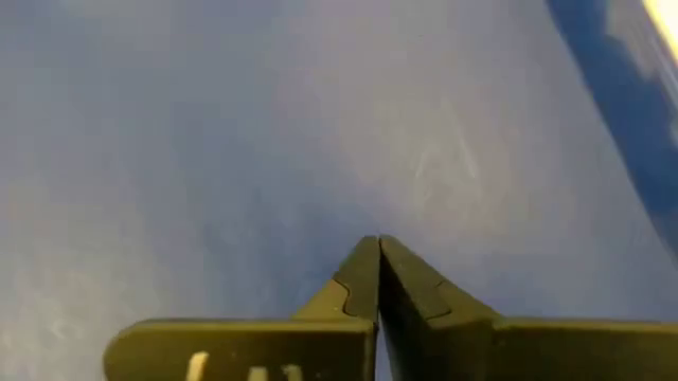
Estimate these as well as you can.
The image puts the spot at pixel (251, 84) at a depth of 15.8 centimetres.
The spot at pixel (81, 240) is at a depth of 15.4 centimetres.
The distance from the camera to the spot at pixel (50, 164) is 16.3 centimetres.
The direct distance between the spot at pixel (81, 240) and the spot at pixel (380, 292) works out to 14.2 centimetres.
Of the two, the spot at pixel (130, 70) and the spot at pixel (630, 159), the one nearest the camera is the spot at pixel (630, 159).
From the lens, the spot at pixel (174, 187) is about 15.4 centimetres away.
